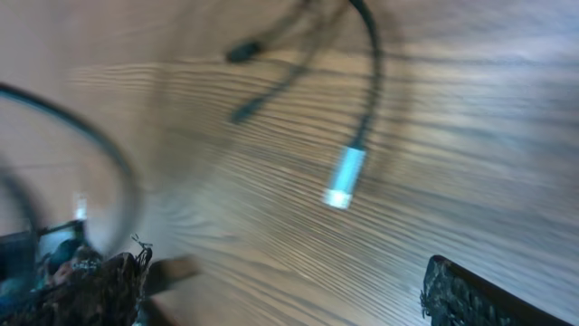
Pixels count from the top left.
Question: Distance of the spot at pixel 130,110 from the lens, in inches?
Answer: 16.7 inches

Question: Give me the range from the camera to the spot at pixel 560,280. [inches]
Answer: 4.7 inches

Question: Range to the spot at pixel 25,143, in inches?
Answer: 26.0 inches

